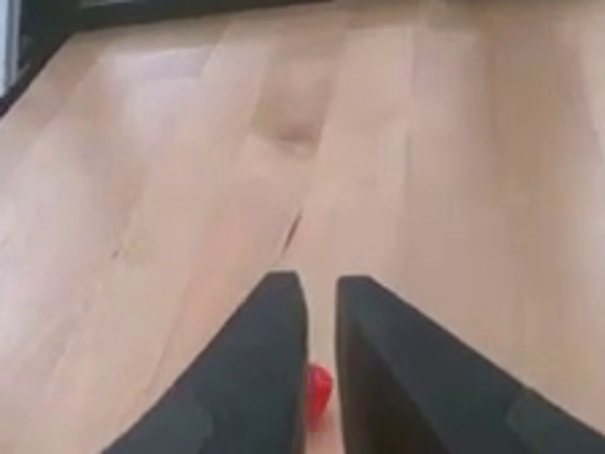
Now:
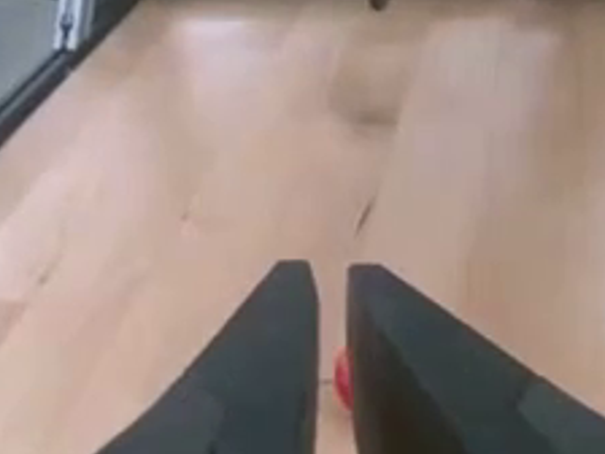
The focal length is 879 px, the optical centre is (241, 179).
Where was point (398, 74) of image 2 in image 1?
[319, 87]
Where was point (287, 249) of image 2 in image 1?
[219, 274]
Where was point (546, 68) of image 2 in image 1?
[461, 68]
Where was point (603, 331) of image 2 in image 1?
[526, 322]
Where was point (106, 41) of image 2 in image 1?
[33, 85]
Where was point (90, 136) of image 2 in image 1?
[20, 182]
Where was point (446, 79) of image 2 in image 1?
[366, 89]
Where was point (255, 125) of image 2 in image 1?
[182, 154]
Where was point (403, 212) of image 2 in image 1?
[328, 225]
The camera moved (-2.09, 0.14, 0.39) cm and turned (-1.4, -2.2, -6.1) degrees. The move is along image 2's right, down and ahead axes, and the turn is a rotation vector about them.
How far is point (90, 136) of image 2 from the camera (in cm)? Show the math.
Match in image 1: (20, 182)
Lens distortion: small
Without the rotation = (20, 182) rotated by (1.4, 2.2, 6.1) degrees = (57, 139)
Parallax in x = 57 - 90 = -33 px
Pixels from centre = 57 - 241 = -184 px
Depth = (focal length * move right - pixels from centre * move ahead) / parallax = (879 * (-2.09) - (-184) * 0.39) / (-33) = (-1837.11 - (-71.76)) / (-33) = -1765.35 / (-33) = 53.5 cm
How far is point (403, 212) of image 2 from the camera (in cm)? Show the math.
Match in image 1: (328, 225)
Lens distortion: small
Without the rotation = (328, 225) rotated by (1.4, 2.2, 6.1) degrees = (358, 214)
Parallax in x = 358 - 403 = -45 px
Pixels from centre = 358 - 241 = 117 px
Depth = (focal length * move right - pixels from centre * move ahead) / parallax = (879 * (-2.09) - 117 * 0.39) / (-45) = (-1837.11 - 45.63) / (-45) = -1882.74 / (-45) = 41.8 cm
